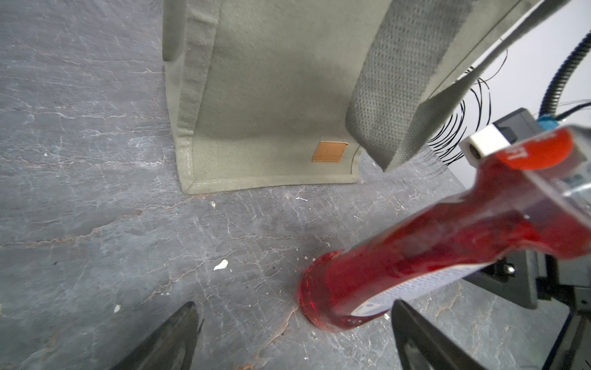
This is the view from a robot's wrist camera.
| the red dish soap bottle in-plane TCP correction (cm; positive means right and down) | (8.3, -4.9) |
